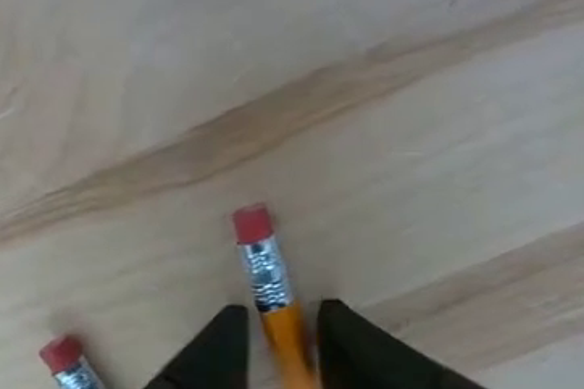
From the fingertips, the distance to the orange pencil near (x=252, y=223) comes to 2cm.
